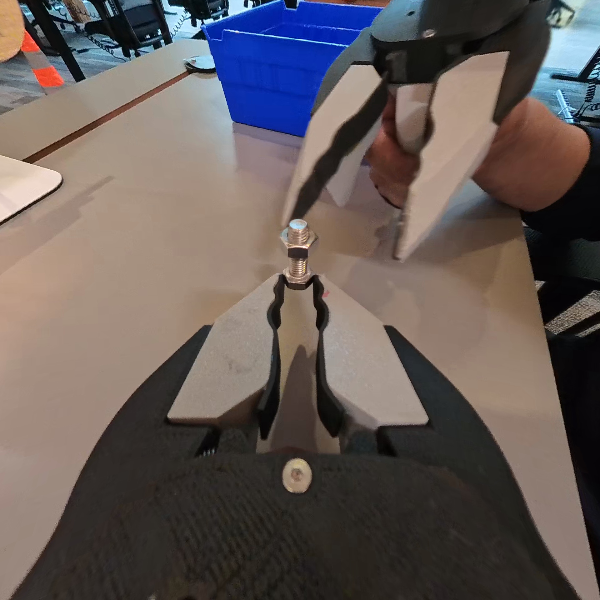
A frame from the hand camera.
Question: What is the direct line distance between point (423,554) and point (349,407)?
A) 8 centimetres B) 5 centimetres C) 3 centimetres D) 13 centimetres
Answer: C) 3 centimetres

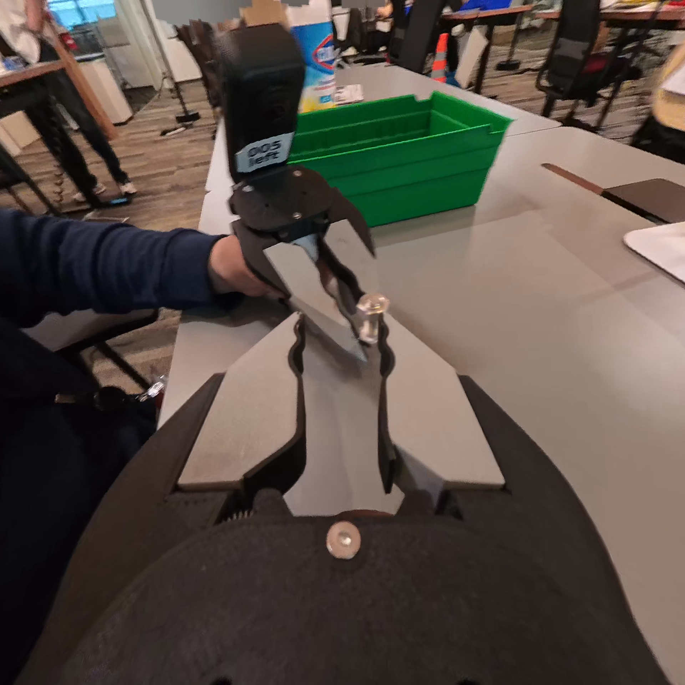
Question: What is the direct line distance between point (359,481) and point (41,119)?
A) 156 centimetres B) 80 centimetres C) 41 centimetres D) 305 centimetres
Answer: D) 305 centimetres

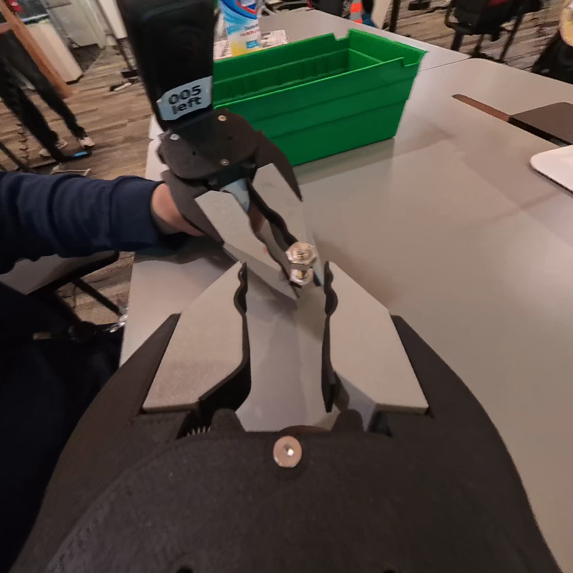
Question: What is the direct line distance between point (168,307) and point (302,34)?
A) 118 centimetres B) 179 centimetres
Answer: A) 118 centimetres

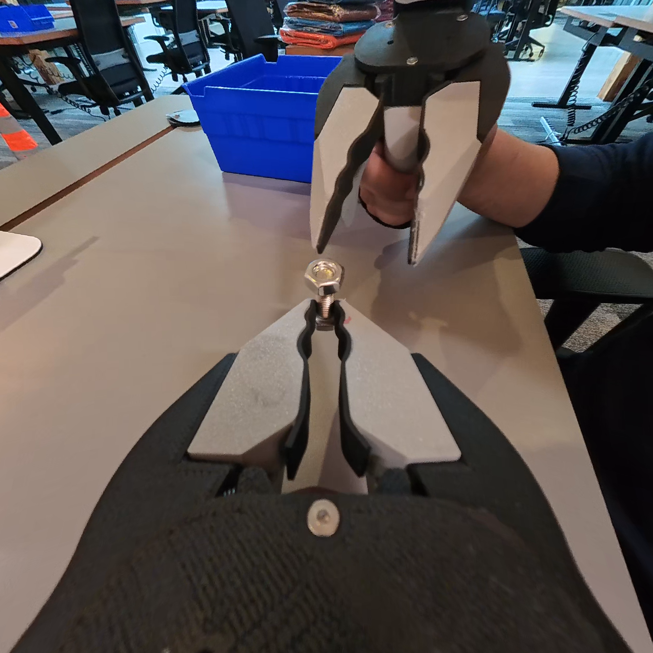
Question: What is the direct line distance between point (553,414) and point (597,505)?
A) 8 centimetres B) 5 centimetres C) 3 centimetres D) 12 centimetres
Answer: B) 5 centimetres

